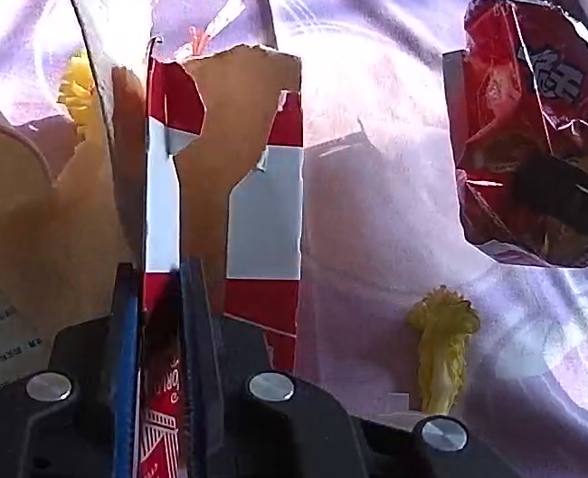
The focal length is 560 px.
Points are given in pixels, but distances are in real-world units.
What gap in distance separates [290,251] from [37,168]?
77 mm

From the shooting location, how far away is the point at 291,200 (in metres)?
0.136

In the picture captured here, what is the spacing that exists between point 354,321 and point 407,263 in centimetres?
3.7

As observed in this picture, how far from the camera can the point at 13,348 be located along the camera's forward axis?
0.483ft

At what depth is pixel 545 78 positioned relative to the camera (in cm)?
19.5

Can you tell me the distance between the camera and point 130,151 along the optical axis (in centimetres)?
11.2

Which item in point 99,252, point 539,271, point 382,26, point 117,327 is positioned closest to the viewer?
point 117,327

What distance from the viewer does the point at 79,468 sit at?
67 millimetres

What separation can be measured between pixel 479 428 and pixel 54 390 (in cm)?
17.1

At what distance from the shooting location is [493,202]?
18.3cm

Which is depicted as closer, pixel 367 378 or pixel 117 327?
pixel 117 327

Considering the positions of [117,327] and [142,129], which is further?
[142,129]

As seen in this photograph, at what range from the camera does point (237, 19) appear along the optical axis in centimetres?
27.2

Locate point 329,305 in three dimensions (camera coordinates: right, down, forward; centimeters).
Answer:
(1.4, 2.5, 20.6)

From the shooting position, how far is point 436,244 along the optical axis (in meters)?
0.236

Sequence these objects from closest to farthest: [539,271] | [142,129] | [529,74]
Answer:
[142,129], [529,74], [539,271]

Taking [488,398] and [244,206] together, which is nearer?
[244,206]

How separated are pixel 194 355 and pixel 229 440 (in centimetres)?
1.8

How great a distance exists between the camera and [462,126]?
20.3 centimetres

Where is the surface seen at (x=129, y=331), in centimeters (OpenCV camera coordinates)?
(-2.7, 1.6, 9.2)

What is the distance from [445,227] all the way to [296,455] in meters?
0.187

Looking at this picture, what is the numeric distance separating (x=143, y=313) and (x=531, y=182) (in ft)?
0.452

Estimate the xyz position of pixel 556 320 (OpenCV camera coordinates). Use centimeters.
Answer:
(12.1, 4.1, 23.4)
